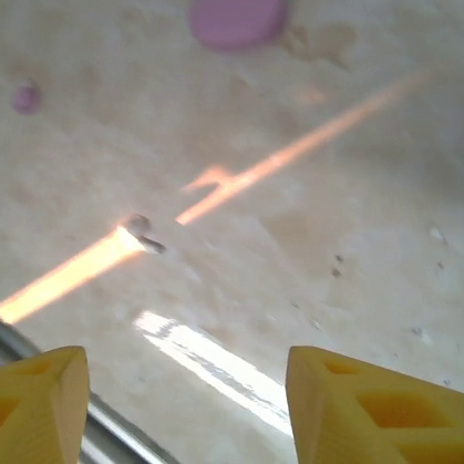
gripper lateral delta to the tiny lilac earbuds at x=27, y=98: Left: 12.8 cm.
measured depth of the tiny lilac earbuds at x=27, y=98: 35.5 cm.
